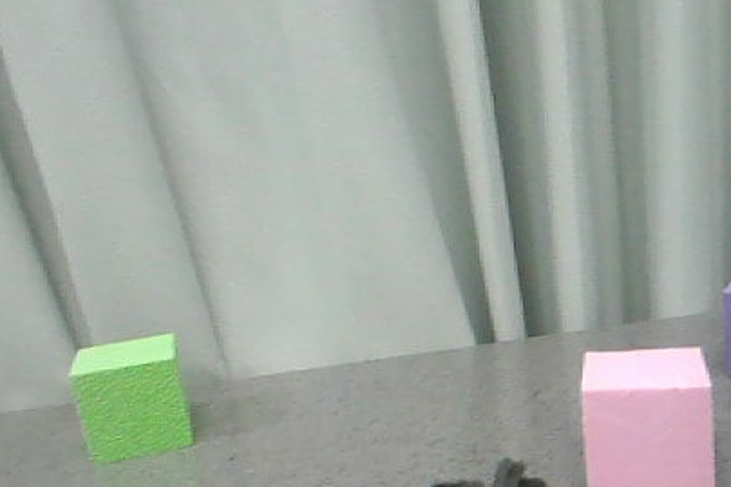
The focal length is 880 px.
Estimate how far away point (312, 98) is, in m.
0.65
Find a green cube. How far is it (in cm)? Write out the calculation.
Pixel: (129, 386)
Opposite edges: (120, 343), (141, 455)
Size in pixels = √((141 − 120)² + (455 − 343)²) = 114 px
Actual size ≈ 7.5 cm
Depth = focal length × actual size / size in pixels = 880 × 7.5 / 114 = 57.9 cm
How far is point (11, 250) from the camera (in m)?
0.64
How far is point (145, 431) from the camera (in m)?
0.56
